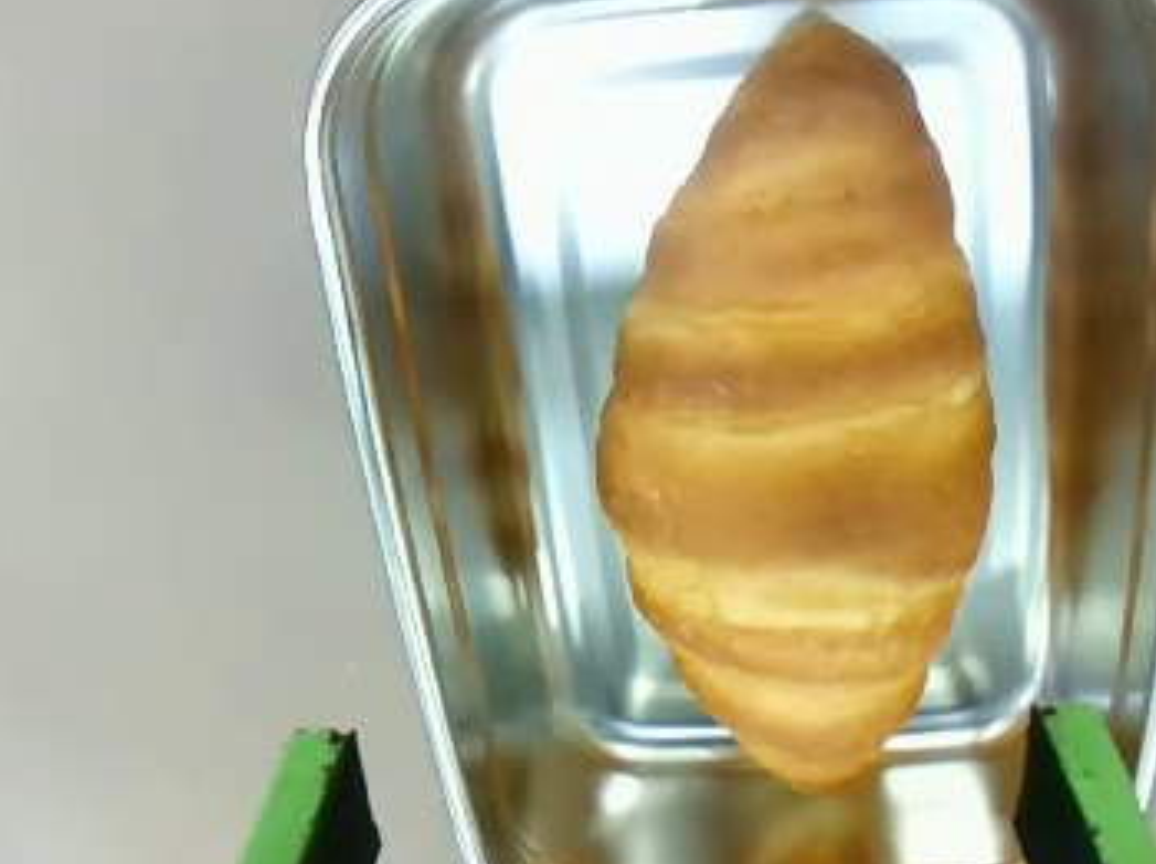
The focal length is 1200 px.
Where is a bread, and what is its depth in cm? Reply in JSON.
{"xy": [799, 415], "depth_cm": 16.9}
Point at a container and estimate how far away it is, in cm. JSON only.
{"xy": [518, 97], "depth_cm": 19.9}
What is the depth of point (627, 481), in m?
0.183
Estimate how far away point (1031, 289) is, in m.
0.209
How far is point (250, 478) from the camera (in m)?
0.243
